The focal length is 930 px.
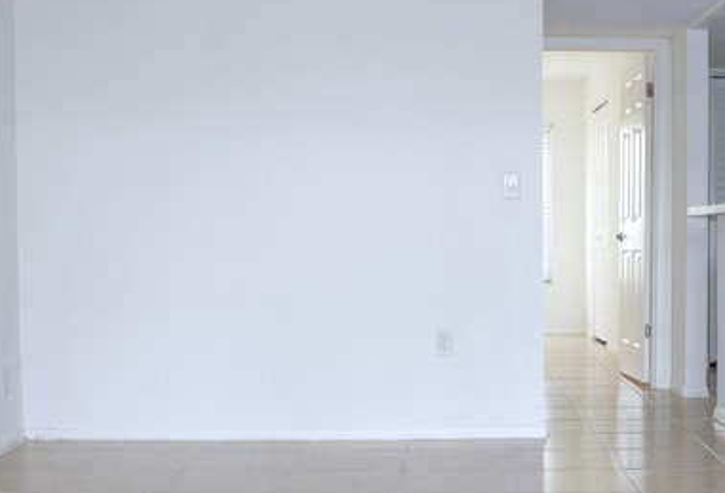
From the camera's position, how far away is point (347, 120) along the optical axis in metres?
3.97

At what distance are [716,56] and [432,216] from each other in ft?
8.74

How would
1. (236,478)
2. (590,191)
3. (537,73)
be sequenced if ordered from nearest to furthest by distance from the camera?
(236,478), (537,73), (590,191)

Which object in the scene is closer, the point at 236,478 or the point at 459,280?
the point at 236,478

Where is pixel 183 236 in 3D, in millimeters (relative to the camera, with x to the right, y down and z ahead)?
(-749, -37, 4004)

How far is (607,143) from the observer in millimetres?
6622

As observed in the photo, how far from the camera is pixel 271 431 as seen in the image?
13.0 feet

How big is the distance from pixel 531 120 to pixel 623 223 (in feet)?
7.39

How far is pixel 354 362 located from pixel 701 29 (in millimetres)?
2572

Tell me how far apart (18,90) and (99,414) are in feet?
4.58

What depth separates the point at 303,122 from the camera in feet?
13.0

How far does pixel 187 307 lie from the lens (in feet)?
13.1

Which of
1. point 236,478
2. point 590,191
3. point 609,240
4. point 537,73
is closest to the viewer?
point 236,478

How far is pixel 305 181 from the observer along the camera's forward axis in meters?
3.98

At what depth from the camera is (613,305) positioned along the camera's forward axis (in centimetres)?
674

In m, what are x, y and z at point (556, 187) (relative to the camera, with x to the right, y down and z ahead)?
(1.83, -0.56, 8.69)

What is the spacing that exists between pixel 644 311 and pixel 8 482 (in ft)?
11.5

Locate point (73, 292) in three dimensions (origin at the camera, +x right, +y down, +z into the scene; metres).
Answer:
(-1.21, 0.20, 4.03)

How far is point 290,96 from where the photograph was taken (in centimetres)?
398

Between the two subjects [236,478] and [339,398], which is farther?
[339,398]

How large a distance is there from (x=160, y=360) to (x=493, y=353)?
1.41m

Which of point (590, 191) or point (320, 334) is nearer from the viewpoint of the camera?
point (320, 334)

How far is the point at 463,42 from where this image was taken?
3930 mm
